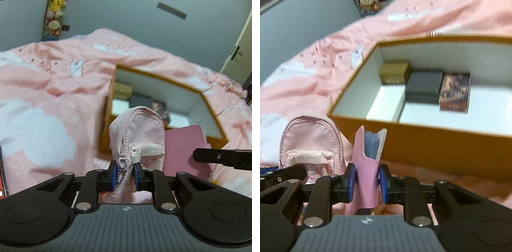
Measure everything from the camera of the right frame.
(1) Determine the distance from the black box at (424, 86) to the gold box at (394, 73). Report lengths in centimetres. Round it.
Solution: 7
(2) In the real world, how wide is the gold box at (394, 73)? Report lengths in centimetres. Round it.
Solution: 7
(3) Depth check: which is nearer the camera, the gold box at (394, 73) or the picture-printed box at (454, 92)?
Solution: picture-printed box
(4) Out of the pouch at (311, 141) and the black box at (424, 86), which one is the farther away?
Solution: black box
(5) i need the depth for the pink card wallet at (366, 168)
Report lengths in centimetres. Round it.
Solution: 14
